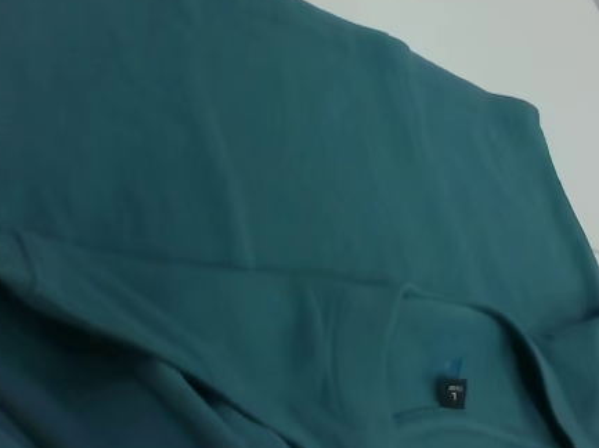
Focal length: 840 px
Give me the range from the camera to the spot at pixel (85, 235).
29.8 cm
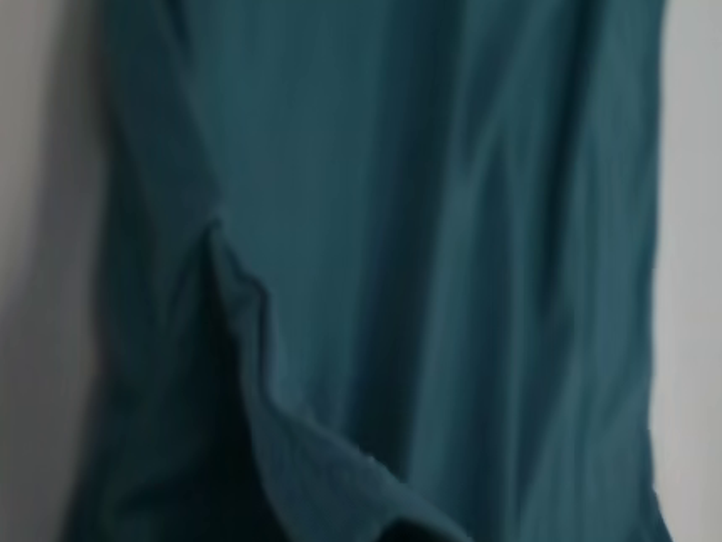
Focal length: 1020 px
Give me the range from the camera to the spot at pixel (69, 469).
20.0 cm
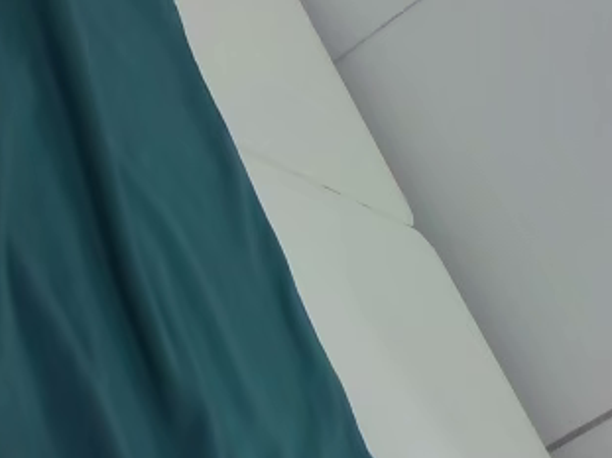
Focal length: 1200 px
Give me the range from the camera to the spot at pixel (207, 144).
65.9 cm
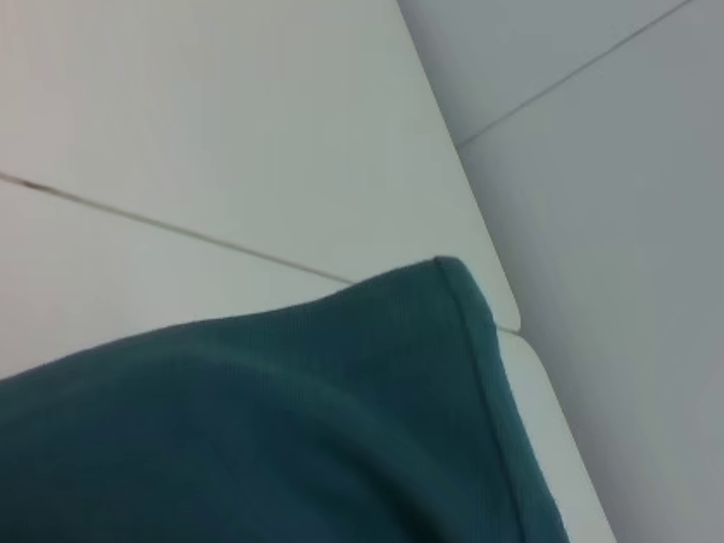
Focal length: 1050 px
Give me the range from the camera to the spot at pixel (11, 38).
45.9 cm
